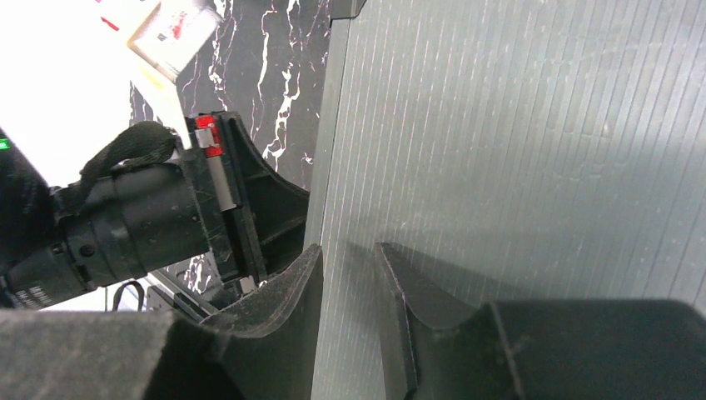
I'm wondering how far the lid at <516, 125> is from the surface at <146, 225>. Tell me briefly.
Looks like 170 mm.
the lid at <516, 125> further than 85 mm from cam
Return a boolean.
True
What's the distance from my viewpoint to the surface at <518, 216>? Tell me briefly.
Around 117 mm.
